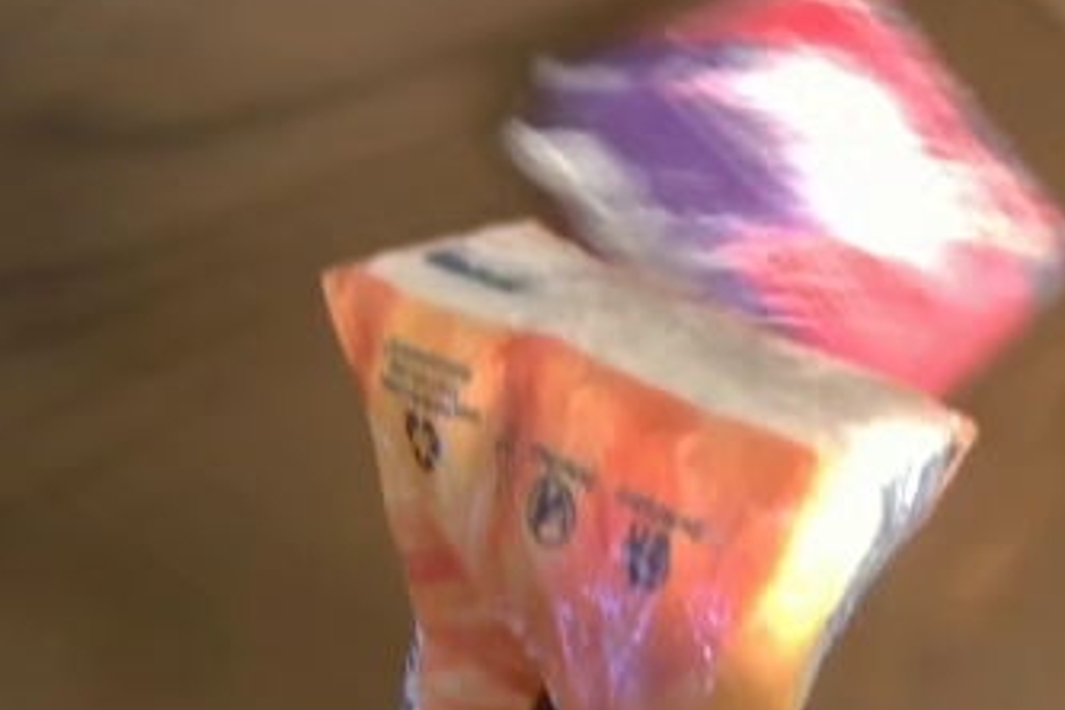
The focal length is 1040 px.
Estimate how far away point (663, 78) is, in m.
0.297
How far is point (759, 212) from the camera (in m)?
0.286
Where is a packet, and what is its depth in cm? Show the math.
Location: (769, 151)
Opposite edges: (664, 27), (949, 389)
Apparent size = sqrt((949 - 664)^2 + (389 - 27)^2) = 461 px
Actual size: about 13.8 cm
Depth = focal length * actual size / apparent size = 1040 * 13.8 / 461 = 31.1 cm
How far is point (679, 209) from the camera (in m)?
0.288
